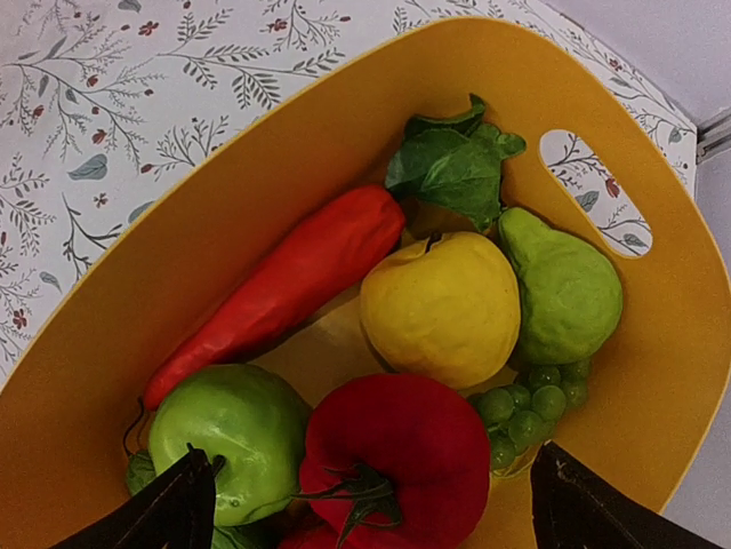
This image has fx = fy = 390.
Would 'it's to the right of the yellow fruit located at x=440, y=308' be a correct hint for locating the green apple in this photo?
no
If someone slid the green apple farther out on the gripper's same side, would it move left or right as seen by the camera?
left
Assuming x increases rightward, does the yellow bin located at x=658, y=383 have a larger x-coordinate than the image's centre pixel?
yes
